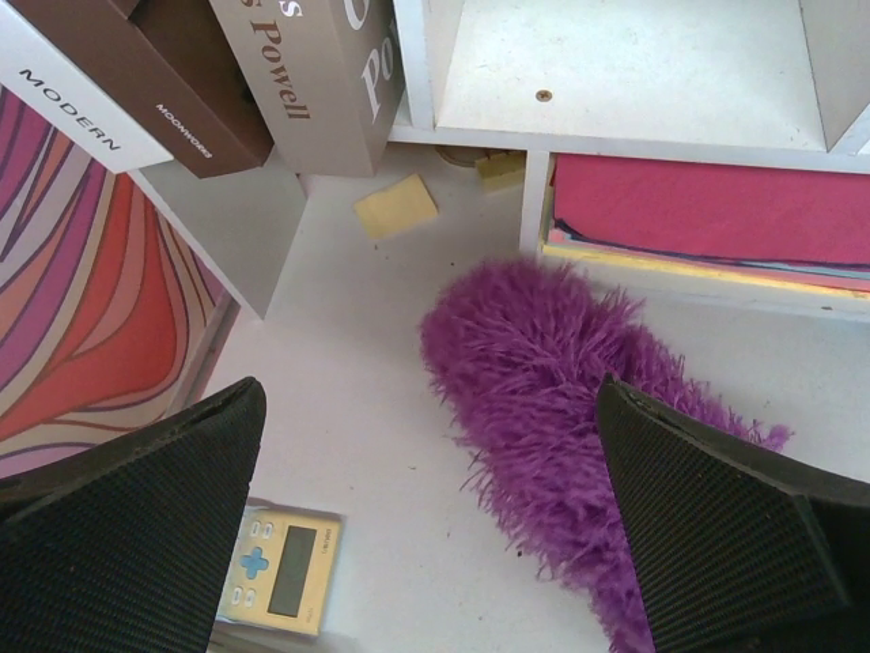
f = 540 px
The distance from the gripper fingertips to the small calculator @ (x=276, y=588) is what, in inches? 12.2 in, roughly.
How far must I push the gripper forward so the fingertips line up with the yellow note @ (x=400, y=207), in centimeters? 36.2 cm in the pointing direction.
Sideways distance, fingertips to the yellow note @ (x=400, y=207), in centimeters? It's 3.3 cm to the left.
